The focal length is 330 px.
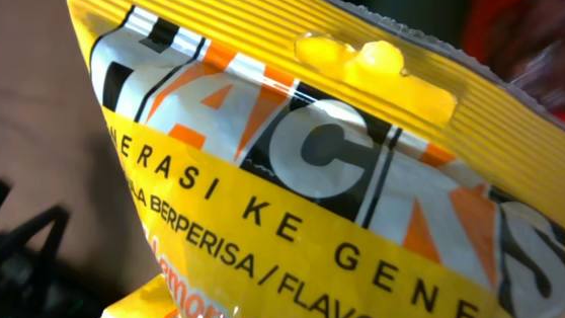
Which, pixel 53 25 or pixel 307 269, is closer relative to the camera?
pixel 307 269

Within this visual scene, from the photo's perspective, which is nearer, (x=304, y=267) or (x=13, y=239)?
(x=304, y=267)

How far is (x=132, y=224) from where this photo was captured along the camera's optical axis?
0.36m

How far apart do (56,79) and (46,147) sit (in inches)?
3.48

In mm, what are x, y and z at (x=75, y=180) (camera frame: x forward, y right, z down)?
(396, -255, 27)

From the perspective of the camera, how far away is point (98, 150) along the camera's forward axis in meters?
0.38

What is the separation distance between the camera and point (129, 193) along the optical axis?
36.5cm

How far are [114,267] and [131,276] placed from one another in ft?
0.08

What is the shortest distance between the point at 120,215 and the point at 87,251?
7.3 centimetres

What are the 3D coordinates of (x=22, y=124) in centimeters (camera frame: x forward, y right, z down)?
(43.1, -35.1, -4.7)

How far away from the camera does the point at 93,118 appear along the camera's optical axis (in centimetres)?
38.4

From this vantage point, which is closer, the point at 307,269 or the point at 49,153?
the point at 307,269

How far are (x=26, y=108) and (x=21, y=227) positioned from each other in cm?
26.4

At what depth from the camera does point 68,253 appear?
15.76 inches

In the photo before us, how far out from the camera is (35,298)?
252 mm

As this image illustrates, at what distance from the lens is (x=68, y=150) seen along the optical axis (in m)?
0.40

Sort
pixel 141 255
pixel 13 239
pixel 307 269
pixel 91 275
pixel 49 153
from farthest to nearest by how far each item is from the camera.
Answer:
pixel 49 153, pixel 91 275, pixel 141 255, pixel 13 239, pixel 307 269

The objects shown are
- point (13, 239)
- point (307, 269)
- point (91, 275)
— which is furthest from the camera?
point (91, 275)

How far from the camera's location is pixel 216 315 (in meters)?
0.06

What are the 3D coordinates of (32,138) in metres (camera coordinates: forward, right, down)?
(0.424, -0.331, -0.028)

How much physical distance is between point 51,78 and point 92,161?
0.13 m

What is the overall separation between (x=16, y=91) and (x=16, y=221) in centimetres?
17.7

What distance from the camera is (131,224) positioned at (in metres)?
0.36
